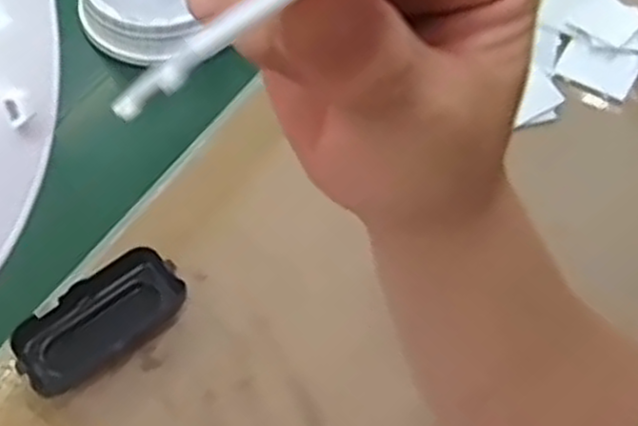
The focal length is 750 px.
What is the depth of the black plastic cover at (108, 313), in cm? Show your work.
Edges: (20, 373), (175, 268)
Actual size ≈ 11.9 cm
Apparent size = √((175 - 20)² + (373 - 268)²) = 187 px
Depth = focal length · actual size / apparent size = 750 · 11.9 / 187 = 47.7 cm
